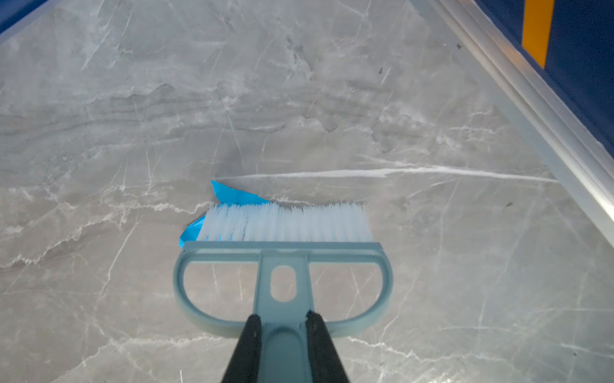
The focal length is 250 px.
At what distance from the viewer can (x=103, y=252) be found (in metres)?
0.173

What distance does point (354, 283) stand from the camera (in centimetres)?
17.4

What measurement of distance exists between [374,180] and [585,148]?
187 mm

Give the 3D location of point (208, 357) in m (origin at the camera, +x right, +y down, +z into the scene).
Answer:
(-0.067, 0.104, 0.168)

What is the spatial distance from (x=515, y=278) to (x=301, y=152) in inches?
6.18

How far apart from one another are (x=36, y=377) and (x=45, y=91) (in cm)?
20.1

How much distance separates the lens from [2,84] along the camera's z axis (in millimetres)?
184

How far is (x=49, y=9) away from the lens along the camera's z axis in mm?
193

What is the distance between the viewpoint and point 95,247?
0.173 metres

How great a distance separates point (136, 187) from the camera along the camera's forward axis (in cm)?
17.8

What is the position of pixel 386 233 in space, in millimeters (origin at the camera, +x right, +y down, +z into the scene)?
(52, 26, 177)

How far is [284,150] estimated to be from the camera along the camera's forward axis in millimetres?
182

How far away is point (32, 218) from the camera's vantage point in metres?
0.174

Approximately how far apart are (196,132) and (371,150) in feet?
0.422

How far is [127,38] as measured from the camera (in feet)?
0.621

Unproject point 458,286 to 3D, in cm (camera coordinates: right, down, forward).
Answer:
(9.6, 5.7, 17.5)

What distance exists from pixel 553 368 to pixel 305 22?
26.8 centimetres

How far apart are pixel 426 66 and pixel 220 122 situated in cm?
15.5
